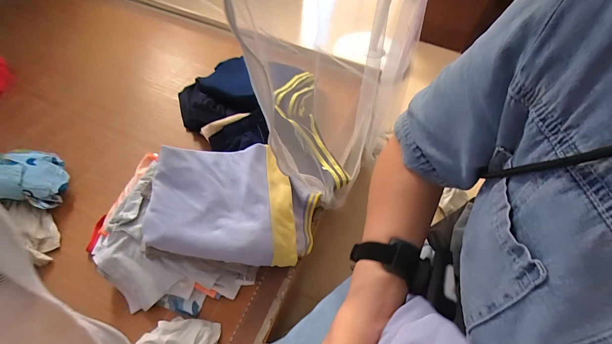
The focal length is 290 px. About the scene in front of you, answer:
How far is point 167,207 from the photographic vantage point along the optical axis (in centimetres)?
51.0

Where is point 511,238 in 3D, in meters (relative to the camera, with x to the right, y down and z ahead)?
(0.131, 0.042, 0.183)

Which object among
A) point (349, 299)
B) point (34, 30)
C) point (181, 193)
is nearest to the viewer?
point (349, 299)

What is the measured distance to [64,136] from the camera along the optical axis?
74.0 centimetres

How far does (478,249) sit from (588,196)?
77 millimetres

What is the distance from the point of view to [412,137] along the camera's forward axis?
0.31 m

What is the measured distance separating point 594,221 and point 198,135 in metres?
0.77

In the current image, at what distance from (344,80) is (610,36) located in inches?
31.49

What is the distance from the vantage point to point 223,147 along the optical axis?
675 mm

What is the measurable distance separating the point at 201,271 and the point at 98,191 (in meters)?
0.35

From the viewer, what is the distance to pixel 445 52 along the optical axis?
1.55 m

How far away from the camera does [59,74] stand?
892 mm

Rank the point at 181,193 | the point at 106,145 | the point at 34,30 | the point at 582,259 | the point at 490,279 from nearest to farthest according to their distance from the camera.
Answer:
the point at 582,259
the point at 490,279
the point at 181,193
the point at 106,145
the point at 34,30

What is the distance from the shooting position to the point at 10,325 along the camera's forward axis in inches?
19.14

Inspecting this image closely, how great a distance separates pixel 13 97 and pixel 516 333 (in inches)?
46.44

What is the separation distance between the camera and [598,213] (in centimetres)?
15.2

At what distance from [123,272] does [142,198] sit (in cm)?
14.0

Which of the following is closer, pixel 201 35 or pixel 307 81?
pixel 307 81

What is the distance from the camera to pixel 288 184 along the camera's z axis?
1.904ft

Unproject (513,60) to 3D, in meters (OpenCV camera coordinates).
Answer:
(0.140, -0.075, 0.193)

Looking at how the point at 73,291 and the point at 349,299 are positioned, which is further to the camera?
the point at 73,291

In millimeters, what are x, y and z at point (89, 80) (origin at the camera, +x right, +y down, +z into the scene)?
(-661, -279, 877)

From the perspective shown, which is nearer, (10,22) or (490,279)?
(490,279)
